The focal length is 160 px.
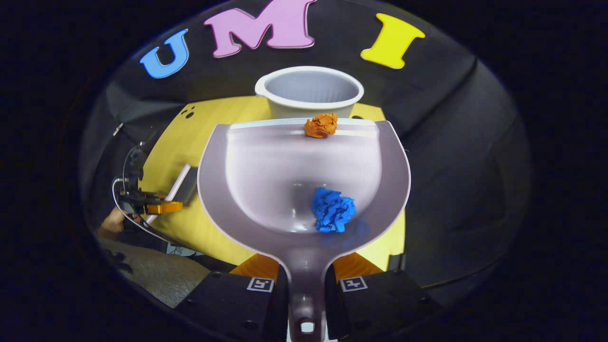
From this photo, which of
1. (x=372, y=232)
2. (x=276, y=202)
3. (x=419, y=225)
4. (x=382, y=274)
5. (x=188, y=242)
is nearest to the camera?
(x=382, y=274)

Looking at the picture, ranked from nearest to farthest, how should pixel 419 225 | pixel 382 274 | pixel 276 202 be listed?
pixel 382 274
pixel 276 202
pixel 419 225

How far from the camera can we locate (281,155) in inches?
6.82

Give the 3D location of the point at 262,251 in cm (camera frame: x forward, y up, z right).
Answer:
(10.2, -6.8, -3.3)

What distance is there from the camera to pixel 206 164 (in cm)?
13.8

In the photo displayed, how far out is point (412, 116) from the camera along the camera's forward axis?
20.92 inches

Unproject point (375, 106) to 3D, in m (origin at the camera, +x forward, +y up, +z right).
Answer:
(0.599, 0.370, 0.334)

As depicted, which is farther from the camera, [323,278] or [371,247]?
[371,247]

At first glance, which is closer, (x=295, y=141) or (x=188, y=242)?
(x=295, y=141)

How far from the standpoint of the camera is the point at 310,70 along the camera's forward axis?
332 mm

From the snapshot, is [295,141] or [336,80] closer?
[295,141]

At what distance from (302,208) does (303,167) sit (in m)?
0.052

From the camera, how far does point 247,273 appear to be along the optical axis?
78 mm

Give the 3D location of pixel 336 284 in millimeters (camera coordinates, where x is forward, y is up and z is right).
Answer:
(67, -75, 19)

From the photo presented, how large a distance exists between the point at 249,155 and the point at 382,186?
15.9cm

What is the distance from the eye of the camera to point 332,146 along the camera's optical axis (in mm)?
172

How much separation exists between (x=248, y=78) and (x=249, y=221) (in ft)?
2.169

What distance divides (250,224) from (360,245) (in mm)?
105

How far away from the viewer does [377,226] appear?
114 mm

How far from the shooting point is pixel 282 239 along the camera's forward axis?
13.1 cm

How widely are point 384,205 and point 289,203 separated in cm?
9.9

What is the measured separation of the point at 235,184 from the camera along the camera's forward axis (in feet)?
0.534

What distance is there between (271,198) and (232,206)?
4.4 centimetres
